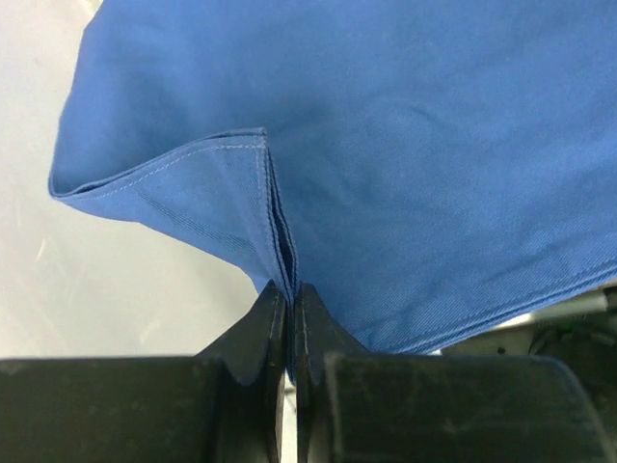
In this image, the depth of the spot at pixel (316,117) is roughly 8 inches.
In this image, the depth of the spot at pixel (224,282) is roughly 19 inches.
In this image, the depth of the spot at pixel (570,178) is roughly 7 inches.
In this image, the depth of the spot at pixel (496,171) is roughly 7 inches.
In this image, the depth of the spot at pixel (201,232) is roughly 6 inches.
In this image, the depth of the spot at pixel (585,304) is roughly 12 inches.
